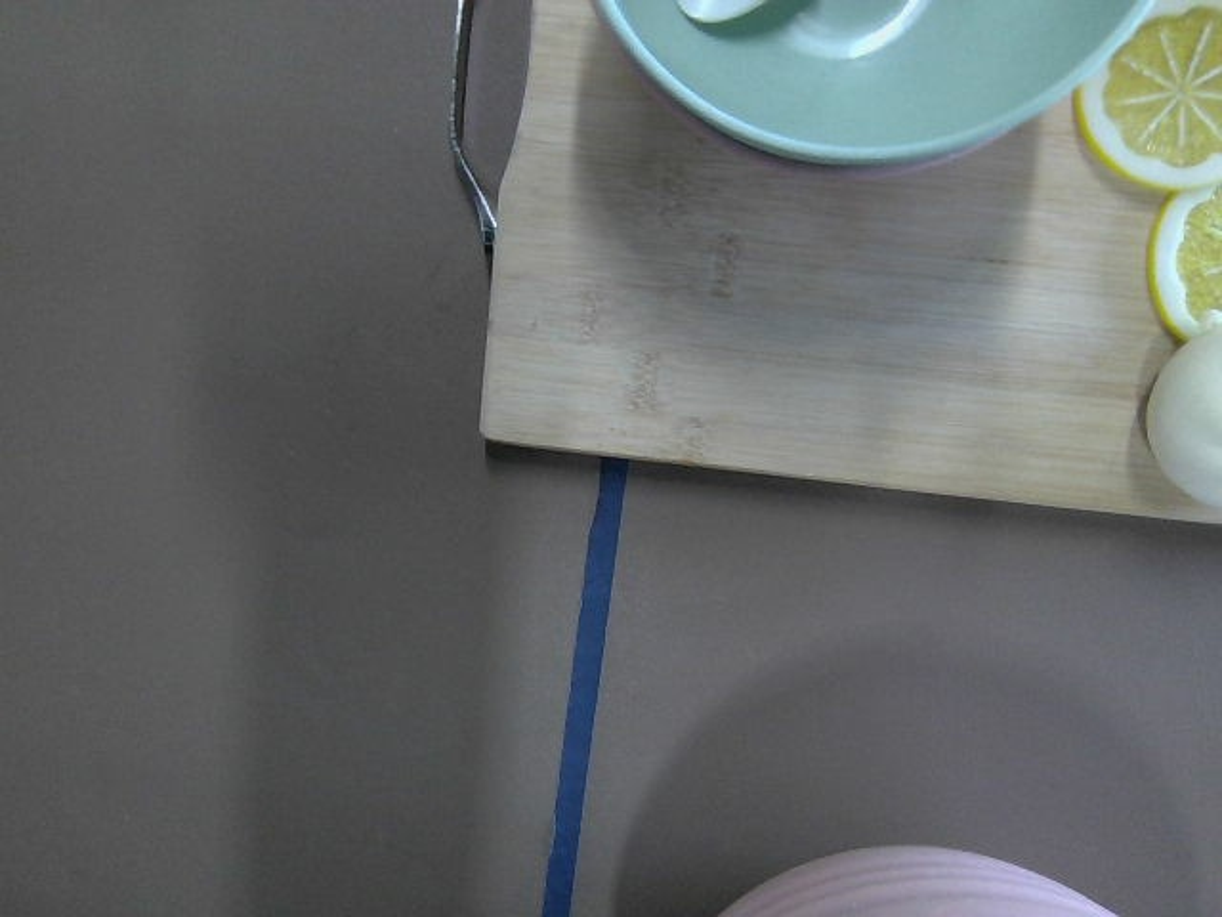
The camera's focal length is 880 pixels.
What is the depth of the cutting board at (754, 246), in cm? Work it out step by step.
True size: about 19.9 cm
Opposite edges: (502, 217), (1146, 293)
Apparent size = sqrt((1146 - 502)^2 + (293 - 217)^2) = 648 px
Distance = focal length * true size / apparent size = 880 * 19.9 / 648 = 27.0 cm
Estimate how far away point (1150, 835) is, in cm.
30.3
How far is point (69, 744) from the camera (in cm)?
31.6
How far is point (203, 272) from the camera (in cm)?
29.4
